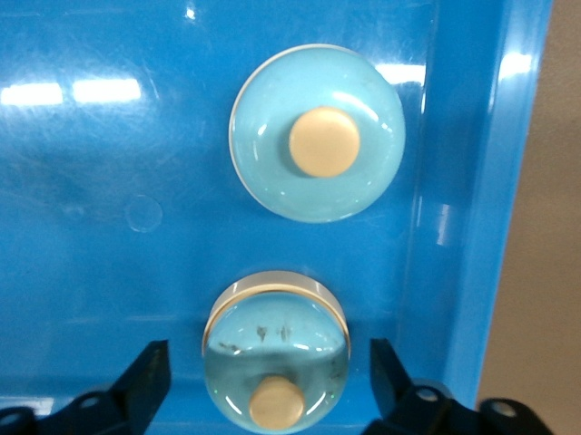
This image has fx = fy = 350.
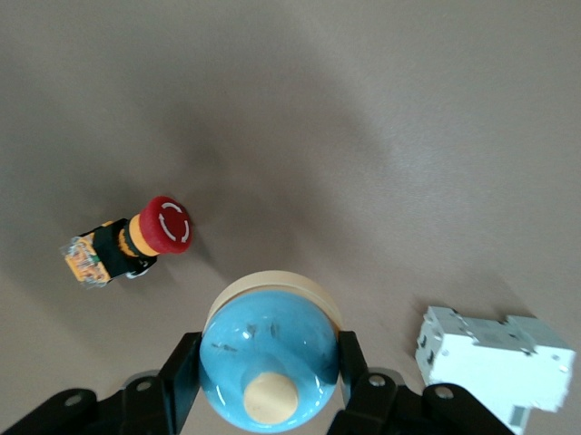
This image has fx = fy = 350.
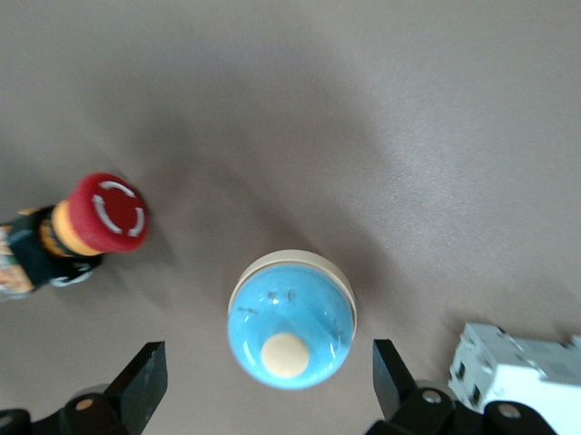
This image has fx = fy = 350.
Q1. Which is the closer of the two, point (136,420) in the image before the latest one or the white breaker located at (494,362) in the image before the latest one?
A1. Between point (136,420) in the image before the latest one and the white breaker located at (494,362) in the image before the latest one, the lens is nearest to point (136,420) in the image before the latest one.

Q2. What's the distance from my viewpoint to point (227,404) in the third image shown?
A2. The depth of point (227,404) in the third image shown is 0.199m.

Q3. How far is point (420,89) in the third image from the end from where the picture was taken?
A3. The distance from the camera to point (420,89) in the third image from the end is 0.135m.

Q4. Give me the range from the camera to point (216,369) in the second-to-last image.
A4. In camera coordinates, point (216,369) in the second-to-last image has a depth of 0.128m.

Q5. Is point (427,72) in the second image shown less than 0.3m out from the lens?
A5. Yes.

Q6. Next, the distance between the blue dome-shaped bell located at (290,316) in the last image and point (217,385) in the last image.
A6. The actual distance between the blue dome-shaped bell located at (290,316) in the last image and point (217,385) in the last image is close to 0.087m.

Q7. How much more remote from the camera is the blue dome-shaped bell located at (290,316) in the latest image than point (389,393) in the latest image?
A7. The difference in camera distance, the blue dome-shaped bell located at (290,316) in the latest image minus point (389,393) in the latest image, is 0.021m.

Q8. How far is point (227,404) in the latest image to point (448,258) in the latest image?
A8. Point (448,258) in the latest image lies at a distance from point (227,404) in the latest image of about 0.145m.

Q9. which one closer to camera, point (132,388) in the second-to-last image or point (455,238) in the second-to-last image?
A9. In the depth comparison of point (132,388) in the second-to-last image and point (455,238) in the second-to-last image, the closer one is point (132,388) in the second-to-last image.

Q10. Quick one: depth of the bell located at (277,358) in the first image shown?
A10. Seen from the camera, the bell located at (277,358) in the first image shown lies at a depth of 0.123m.

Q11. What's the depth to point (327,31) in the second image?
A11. The distance from the camera to point (327,31) in the second image is 0.200m.

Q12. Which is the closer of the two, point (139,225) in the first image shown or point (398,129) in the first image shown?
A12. Checking point (139,225) in the first image shown against point (398,129) in the first image shown, the one with less depth is point (398,129) in the first image shown.

